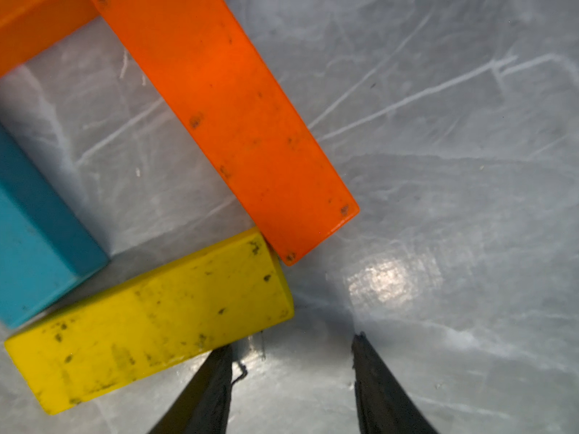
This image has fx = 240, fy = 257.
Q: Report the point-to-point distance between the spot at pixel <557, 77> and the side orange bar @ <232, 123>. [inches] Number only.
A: 4.6
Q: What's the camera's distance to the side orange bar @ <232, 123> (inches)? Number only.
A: 2.9
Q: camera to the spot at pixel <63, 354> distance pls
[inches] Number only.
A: 3.3
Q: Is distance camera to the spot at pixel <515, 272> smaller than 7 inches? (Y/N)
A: Y
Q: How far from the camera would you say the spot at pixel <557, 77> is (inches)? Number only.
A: 3.3
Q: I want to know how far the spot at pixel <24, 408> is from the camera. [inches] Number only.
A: 4.1
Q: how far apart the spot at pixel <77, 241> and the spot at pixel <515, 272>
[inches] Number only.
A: 6.5
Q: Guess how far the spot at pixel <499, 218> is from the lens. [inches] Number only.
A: 3.7
